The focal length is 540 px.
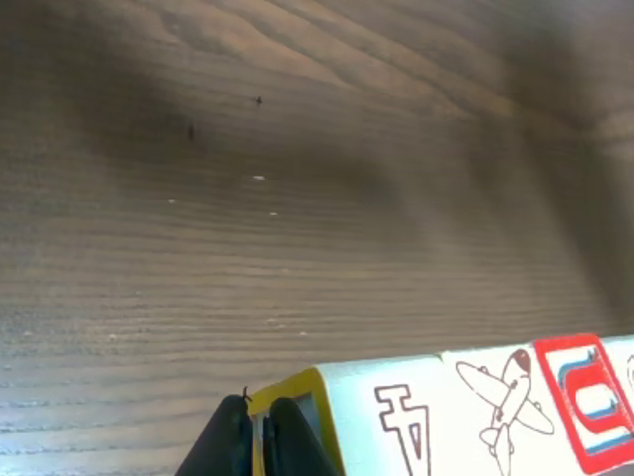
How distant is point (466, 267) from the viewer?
13.21 inches

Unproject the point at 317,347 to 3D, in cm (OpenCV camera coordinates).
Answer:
(-0.1, 5.3, 26.3)

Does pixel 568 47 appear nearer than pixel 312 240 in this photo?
No

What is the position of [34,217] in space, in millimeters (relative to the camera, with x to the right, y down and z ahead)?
(-102, -8, 185)

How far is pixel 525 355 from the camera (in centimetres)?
11.1

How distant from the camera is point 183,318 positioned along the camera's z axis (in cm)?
22.0

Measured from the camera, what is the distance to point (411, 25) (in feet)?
1.02

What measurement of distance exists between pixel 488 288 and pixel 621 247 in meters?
0.18

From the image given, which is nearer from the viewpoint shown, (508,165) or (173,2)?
(173,2)

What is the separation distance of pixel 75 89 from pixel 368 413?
0.17 meters

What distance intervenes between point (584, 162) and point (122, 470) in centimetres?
38.2

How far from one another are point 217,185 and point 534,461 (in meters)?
0.17

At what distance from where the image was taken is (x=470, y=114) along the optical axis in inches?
13.47

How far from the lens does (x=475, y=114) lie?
1.130 ft

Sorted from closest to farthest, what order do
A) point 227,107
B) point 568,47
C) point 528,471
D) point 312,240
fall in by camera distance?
point 528,471 < point 227,107 < point 312,240 < point 568,47

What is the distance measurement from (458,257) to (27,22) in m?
0.25

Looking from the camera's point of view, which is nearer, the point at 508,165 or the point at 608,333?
the point at 508,165

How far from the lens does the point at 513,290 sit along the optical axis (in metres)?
0.36

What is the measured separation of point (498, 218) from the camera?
0.36m

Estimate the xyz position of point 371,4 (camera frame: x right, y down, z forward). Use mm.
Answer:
(29, -125, 293)

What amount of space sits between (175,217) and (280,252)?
5.4 cm

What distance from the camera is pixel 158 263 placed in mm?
214

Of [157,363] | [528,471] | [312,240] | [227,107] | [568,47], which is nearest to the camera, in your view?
[528,471]
